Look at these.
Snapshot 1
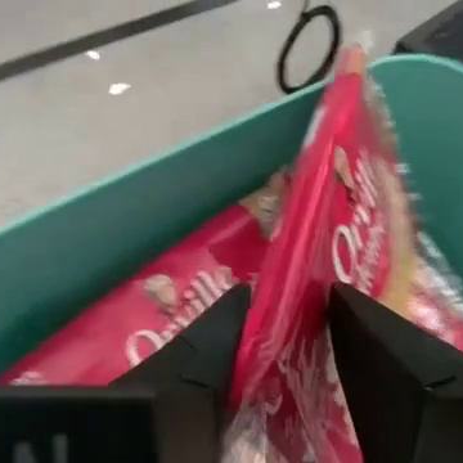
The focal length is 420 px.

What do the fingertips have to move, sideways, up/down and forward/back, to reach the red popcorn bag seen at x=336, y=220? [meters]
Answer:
0.012 m to the right, 0.021 m up and 0.010 m forward
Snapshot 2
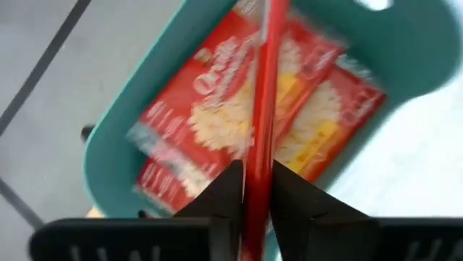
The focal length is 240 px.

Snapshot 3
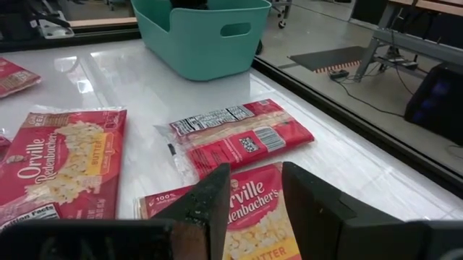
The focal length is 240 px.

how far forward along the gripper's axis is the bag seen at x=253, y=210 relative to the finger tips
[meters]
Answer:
0.068 m
